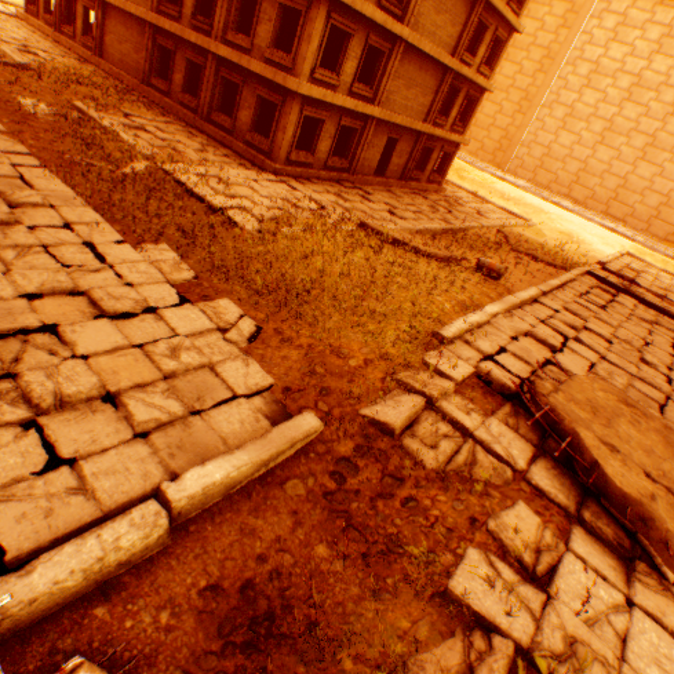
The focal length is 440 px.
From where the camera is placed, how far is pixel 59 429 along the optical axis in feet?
17.2

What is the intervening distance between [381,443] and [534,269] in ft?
51.2

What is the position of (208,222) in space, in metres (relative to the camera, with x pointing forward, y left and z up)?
(11.39, 3.34, 2.97)

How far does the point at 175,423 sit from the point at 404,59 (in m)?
20.0

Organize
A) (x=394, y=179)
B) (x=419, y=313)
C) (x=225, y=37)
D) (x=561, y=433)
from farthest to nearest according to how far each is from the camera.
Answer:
(x=394, y=179) > (x=225, y=37) > (x=419, y=313) > (x=561, y=433)

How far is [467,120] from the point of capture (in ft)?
88.3

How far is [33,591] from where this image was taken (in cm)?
369

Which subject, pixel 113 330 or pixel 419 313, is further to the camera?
pixel 419 313

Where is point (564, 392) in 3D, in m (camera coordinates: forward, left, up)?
(7.89, -4.03, -0.98)

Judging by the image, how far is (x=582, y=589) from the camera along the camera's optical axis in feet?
16.4

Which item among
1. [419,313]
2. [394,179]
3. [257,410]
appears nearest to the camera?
[257,410]

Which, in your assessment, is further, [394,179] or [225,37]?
[394,179]

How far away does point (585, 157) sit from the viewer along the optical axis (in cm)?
4464

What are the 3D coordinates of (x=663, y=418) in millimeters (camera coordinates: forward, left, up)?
(9824, -7179, -1790)

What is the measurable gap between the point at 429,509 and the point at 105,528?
3833mm

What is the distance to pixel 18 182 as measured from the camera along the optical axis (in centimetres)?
1005

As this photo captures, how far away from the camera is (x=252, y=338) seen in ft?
26.8

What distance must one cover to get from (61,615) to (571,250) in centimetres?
3062

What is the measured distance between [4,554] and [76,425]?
1666 millimetres

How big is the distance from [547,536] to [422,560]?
2.02m

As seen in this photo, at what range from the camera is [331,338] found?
8.53 meters

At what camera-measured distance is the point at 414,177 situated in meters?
25.9

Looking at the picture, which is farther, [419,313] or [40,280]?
[419,313]
